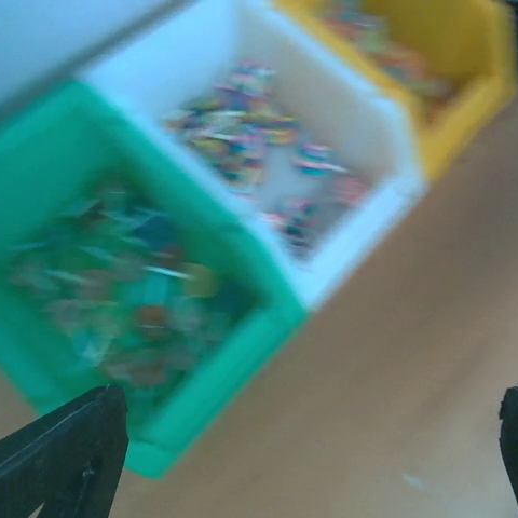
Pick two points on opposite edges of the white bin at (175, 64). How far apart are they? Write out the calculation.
True size ~ 18.9 cm
Edges: (167, 19), (382, 237)
Size in the image = sqrt((382 - 167)**2 + (237 - 19)**2) = 306 px
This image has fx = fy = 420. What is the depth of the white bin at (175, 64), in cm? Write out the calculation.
Distance from the camera = focal length * true size / size in the image = 420 * 18.9 / 306 = 25.9 cm
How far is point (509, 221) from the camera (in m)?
0.327
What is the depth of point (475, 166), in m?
0.339
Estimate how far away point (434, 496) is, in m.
0.258
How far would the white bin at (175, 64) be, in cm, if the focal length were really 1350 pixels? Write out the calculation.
Distance from the camera = focal length * true size / size in the image = 1350 * 18.9 / 306 = 83.4 cm
